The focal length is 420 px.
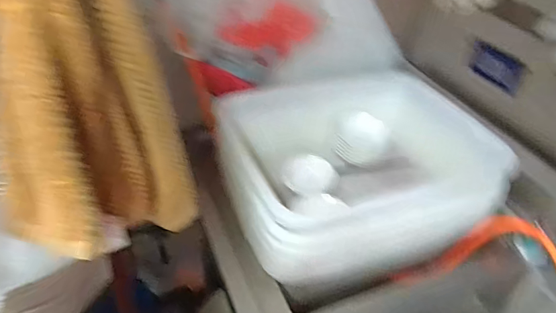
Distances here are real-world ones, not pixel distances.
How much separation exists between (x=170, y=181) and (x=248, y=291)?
0.293 metres

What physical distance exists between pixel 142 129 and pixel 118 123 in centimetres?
3.1

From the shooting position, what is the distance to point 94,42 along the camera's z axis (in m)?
0.389

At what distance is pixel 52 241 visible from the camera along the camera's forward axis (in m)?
0.380

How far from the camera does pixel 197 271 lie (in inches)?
60.38

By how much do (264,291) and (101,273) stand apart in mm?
269

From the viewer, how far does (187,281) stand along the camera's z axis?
4.978ft

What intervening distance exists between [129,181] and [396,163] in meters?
0.690

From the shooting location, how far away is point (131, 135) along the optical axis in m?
0.464

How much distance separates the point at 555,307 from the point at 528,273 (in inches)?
2.84

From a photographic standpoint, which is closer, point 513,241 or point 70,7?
point 70,7

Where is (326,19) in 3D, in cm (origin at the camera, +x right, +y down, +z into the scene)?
(11.8, -33.3, 102.3)

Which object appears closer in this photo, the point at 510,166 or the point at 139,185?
the point at 139,185

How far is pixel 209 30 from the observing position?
34.58 inches

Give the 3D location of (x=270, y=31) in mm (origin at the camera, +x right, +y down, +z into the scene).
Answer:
(-18, -295, 998)

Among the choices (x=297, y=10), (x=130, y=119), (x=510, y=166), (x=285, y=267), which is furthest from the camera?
(x=297, y=10)

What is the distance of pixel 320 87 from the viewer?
1.060 m

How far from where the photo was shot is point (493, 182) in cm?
85.8

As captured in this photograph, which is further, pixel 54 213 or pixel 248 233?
pixel 248 233

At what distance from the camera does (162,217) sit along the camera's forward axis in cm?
54.1

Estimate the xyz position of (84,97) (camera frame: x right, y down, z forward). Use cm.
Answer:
(-18.1, -5.6, 39.6)

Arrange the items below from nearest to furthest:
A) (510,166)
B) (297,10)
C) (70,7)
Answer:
1. (70,7)
2. (510,166)
3. (297,10)

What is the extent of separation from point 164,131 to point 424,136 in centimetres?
67.6
